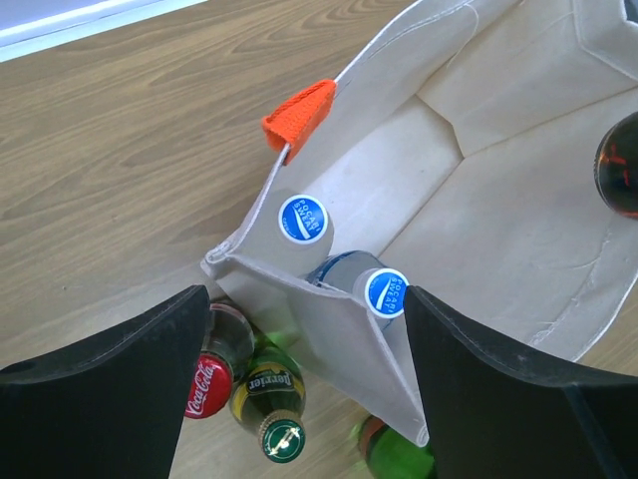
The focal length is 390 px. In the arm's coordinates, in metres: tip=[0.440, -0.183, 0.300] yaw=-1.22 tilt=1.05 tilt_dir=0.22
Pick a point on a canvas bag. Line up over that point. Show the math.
Canvas bag: at (478, 229)
Where the gripper would land: (294, 295)
Error right in the picture ≈ 0.207 m
Error up in the picture ≈ 0.071 m
Picture right, in the arm's axes = (cos(yaw), sin(yaw)) = (cos(-1.22), sin(-1.22)) = (0.344, -0.939)
Picture up, in the arm's axes = (-sin(yaw), cos(yaw)) = (0.939, 0.344)
Move = error right × picture right + error up × picture up = 0.207 × (0.344, -0.939) + 0.071 × (0.939, 0.344) = (0.138, -0.170) m
Target = tip + move = (0.440, -0.183) + (0.138, -0.170) = (0.578, -0.353) m
Length of the move = √(0.138² + (-0.170)²) = 0.219 m
Lined up already (within 0.02 m)? 0.219 ≥ 0.02, so no
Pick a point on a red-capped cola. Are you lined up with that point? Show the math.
Red-capped cola: at (211, 373)
Where the gripper would land: (294, 295)
Error right in the picture ≈ -0.034 m
Error up in the picture ≈ -0.033 m
Picture right, in the arm's axes = (cos(yaw), sin(yaw)) = (cos(-1.22), sin(-1.22)) = (0.344, -0.939)
Picture up, in the arm's axes = (-sin(yaw), cos(yaw)) = (0.939, 0.344)
Move = error right × picture right + error up × picture up = -0.034 × (0.344, -0.939) + (-0.033) × (0.939, 0.344) = (-0.043, 0.021) m
Target = tip + move = (0.440, -0.183) + (-0.043, 0.021) = (0.397, -0.162) m
Length of the move = √((-0.043)² + 0.021²) = 0.048 m
Lined up (within 0.02 m)? 0.048 ≥ 0.02, so no
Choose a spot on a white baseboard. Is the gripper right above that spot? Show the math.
White baseboard: at (60, 25)
Where the gripper would land: (294, 295)
Error right in the picture ≈ -0.209 m
Error up in the picture ≈ 0.283 m
Picture right, in the arm's axes = (cos(yaw), sin(yaw)) = (cos(-1.22), sin(-1.22)) = (0.344, -0.939)
Picture up, in the arm's axes = (-sin(yaw), cos(yaw)) = (0.939, 0.344)
Move = error right × picture right + error up × picture up = -0.209 × (0.344, -0.939) + 0.283 × (0.939, 0.344) = (0.194, 0.294) m
Target = tip + move = (0.440, -0.183) + (0.194, 0.294) = (0.634, 0.111) m
Length of the move = √(0.194² + 0.294²) = 0.352 m
Lined up (within 0.02 m)? 0.352 ≥ 0.02, so no
